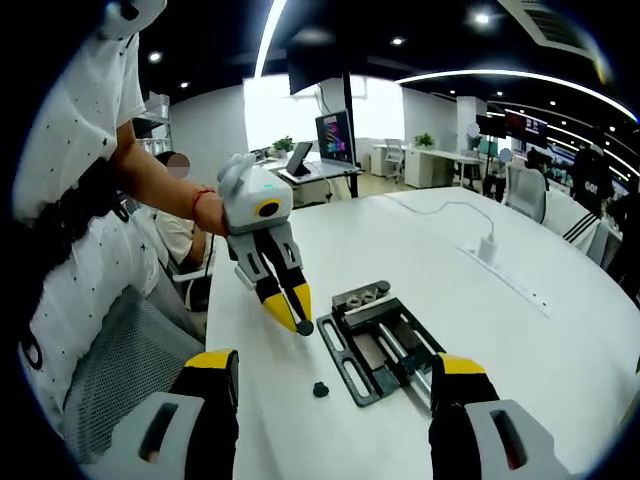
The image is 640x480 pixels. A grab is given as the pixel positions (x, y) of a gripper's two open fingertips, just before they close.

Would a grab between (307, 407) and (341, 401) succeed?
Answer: No

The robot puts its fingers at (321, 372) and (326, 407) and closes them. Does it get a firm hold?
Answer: Yes

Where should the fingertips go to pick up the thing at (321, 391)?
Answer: [[304, 393], [336, 386]]

